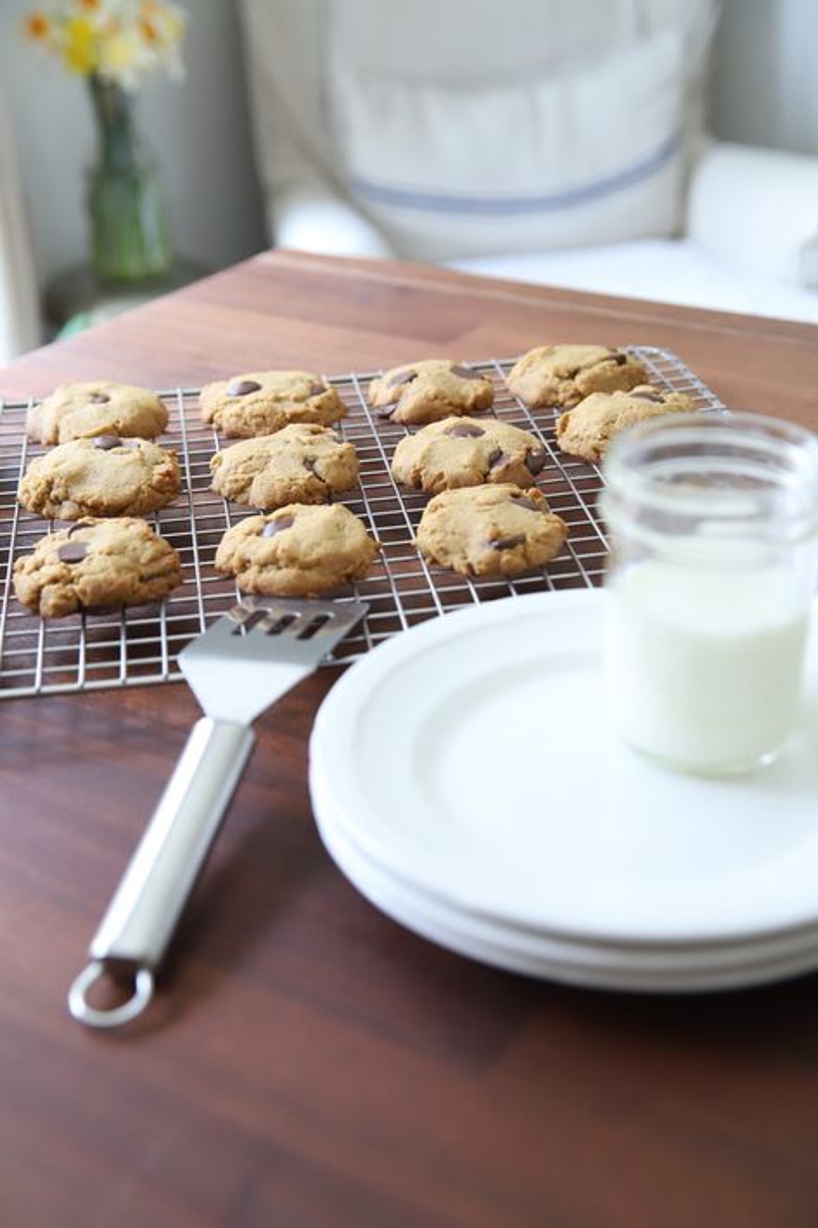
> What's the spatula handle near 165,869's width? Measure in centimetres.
To fit around the spatula handle near 165,869, the fingers should spread 2.2 cm.
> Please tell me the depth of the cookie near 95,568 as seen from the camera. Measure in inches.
The cookie near 95,568 has a depth from the camera of 34.0 in.
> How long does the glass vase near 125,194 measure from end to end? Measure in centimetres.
The physical length of the glass vase near 125,194 comes to roughly 18.6 cm.
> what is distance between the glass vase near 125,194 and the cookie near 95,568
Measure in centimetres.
Measured in 3D, the distance from the glass vase near 125,194 to the cookie near 95,568 is 110.3 cm.
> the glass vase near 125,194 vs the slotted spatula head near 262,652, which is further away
Between the glass vase near 125,194 and the slotted spatula head near 262,652, the more distant from the lens is the glass vase.
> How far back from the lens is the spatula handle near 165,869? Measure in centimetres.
Along the camera's viewing axis, the spatula handle near 165,869 is 67.8 cm out.
